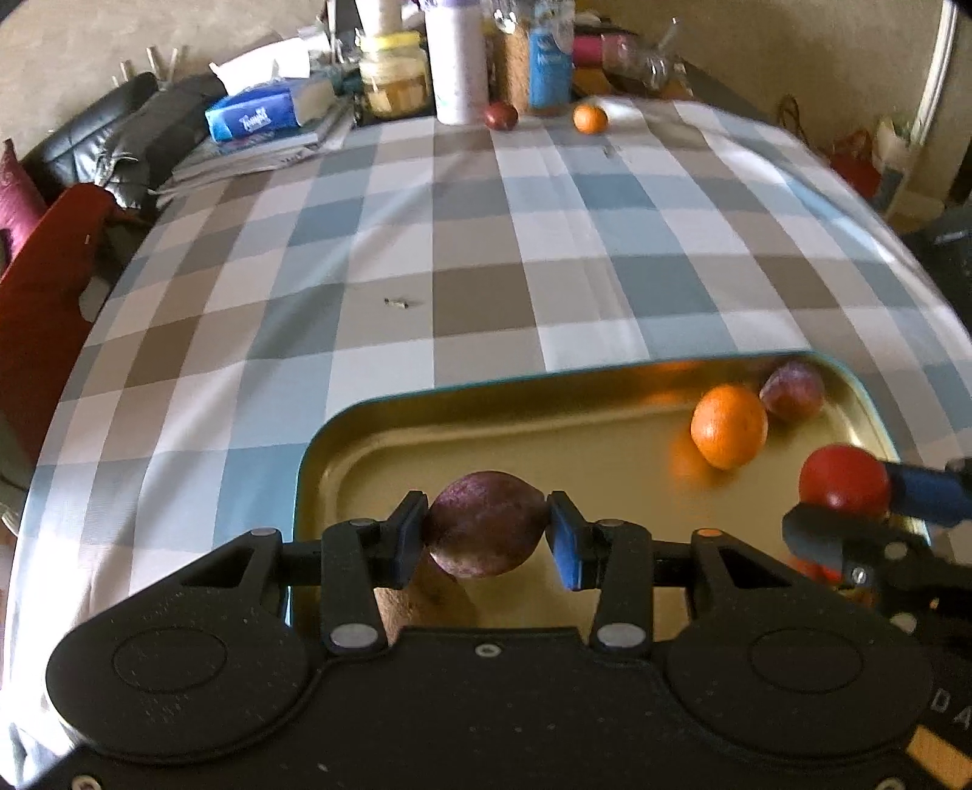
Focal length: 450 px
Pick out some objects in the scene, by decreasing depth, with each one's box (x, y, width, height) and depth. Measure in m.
black leather bag: [93, 74, 132, 142], 0.507 m
blue tissue pack: [205, 77, 130, 65], 0.439 m
glass jar: [359, 31, 72, 88], 0.439 m
orange fruit: [573, 104, 36, 30], 0.423 m
blue labeled bottle: [529, 0, 46, 115], 0.374 m
gold tray: [295, 353, 603, 286], 0.223 m
brown potato: [760, 361, 66, 62], 0.206 m
orange fruit: [691, 384, 77, 86], 0.194 m
brown potato: [423, 471, 126, 107], 0.126 m
red tomato: [799, 444, 92, 74], 0.105 m

